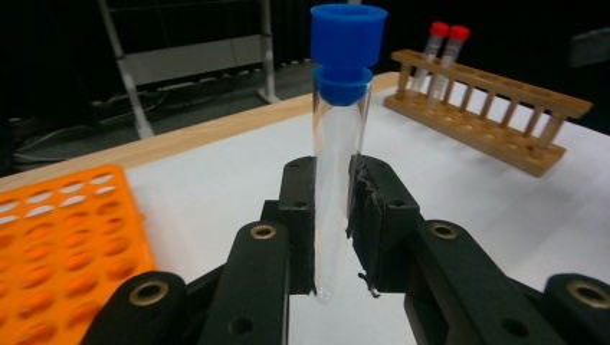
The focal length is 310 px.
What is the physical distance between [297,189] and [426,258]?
0.037 meters

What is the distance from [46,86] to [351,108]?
1791 mm

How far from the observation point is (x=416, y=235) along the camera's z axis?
2.83 inches

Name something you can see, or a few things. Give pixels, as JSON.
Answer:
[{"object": "wooden rack", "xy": [491, 108]}]

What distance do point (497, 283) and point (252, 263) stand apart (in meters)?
0.045

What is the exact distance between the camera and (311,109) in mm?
538

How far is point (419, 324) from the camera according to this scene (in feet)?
0.225

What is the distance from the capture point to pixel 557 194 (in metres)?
0.339

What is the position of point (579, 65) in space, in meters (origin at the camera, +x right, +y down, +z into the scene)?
(0.233, -0.091, 0.263)

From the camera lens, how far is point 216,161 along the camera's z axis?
376 millimetres

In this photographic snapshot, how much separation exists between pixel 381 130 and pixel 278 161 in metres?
0.163

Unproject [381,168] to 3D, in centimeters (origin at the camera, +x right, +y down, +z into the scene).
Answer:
(2.2, -0.1, 9.0)

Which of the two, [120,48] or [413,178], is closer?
[413,178]

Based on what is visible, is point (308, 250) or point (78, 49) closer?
point (308, 250)

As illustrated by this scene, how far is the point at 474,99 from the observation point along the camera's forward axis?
52.9 centimetres

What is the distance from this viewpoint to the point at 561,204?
12.86 inches

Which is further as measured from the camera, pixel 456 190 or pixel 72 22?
pixel 72 22

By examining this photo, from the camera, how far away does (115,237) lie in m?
0.218
